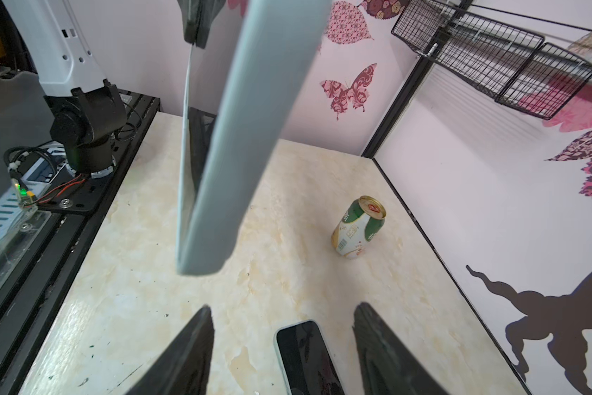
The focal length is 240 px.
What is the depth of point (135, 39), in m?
0.598
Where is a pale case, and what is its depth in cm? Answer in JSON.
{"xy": [302, 362], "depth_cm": 31.7}
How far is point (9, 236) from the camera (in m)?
0.310
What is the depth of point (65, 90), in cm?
31.1
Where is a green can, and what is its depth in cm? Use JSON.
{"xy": [358, 226], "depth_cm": 42.8}
